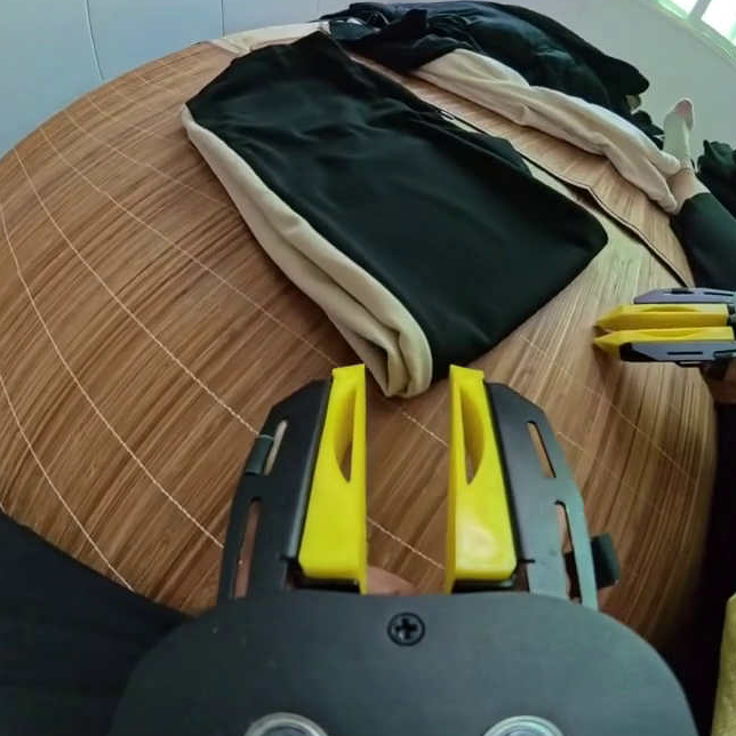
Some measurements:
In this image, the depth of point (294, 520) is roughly 71mm.
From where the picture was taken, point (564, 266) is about 288mm away.
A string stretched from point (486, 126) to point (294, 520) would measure 609mm.
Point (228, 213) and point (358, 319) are 197mm apart.
